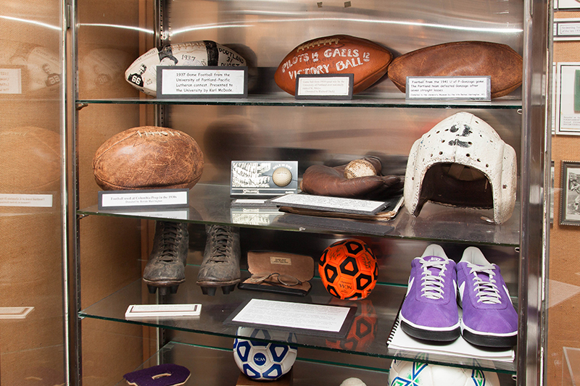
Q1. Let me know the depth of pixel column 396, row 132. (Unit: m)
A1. ~1.671 metres

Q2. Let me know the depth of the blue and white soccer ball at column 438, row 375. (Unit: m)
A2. ~1.370 metres

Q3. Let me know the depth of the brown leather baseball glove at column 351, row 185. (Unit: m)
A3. ~1.461 metres

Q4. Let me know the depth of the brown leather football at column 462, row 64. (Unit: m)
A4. ~1.421 metres

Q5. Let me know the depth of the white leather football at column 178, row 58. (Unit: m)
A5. ~1.618 metres

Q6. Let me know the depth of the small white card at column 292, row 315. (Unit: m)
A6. ~1.514 metres

